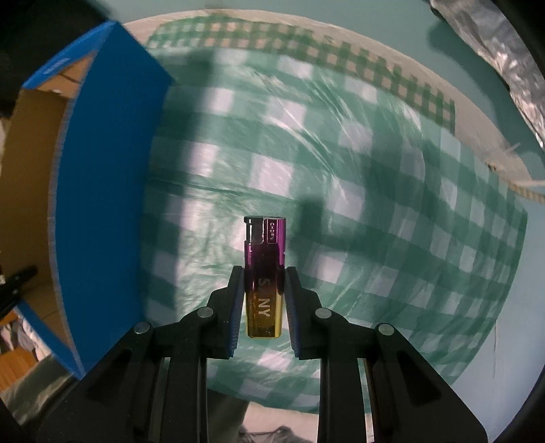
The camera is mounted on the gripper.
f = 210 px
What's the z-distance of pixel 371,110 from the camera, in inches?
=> About 6.6 inches
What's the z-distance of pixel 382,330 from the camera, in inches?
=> About 2.5 inches
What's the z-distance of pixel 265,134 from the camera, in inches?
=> About 7.1 inches
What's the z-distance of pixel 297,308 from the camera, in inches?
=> About 3.2 inches
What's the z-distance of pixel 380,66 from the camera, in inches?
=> About 6.3 inches
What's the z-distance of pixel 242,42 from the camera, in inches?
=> About 6.7 inches
